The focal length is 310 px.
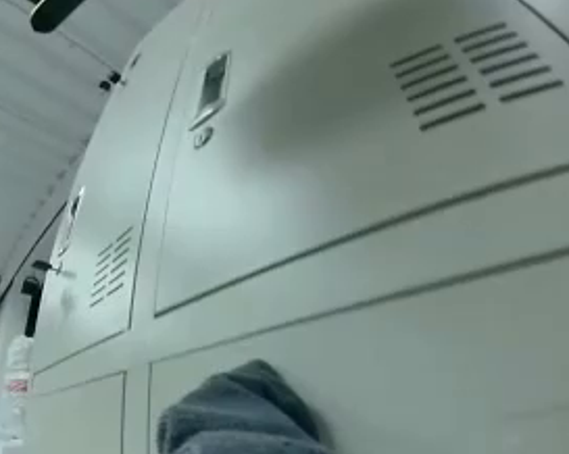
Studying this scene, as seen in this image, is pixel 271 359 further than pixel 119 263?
No

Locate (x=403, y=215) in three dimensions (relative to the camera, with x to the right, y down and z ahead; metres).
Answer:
(0.046, -0.006, 0.123)

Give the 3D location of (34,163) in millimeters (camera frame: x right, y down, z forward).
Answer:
(-2076, -666, 2372)

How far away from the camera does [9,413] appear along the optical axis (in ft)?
3.128

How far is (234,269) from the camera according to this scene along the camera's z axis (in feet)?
0.537

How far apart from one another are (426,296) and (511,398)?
43 mm

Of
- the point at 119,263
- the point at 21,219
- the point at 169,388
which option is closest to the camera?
the point at 169,388

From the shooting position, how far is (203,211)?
0.682 ft

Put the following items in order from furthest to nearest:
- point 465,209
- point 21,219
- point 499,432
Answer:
1. point 21,219
2. point 465,209
3. point 499,432

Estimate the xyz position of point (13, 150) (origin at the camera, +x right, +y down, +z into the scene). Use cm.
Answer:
(-216.8, -77.0, 222.1)

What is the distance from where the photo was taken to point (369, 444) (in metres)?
0.085

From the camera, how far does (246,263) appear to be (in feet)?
0.525

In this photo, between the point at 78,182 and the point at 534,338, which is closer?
the point at 534,338

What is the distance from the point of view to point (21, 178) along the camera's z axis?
2446 millimetres

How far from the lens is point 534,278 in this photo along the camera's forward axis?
84 mm

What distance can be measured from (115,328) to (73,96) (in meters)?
2.464

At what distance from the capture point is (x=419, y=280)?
0.106 metres

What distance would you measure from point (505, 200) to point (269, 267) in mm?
102

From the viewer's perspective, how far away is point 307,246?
0.467 feet

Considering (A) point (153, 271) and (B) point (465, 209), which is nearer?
(B) point (465, 209)

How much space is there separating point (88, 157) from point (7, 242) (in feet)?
12.407

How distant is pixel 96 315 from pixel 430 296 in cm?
26.3

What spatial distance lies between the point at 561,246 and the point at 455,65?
10.7cm
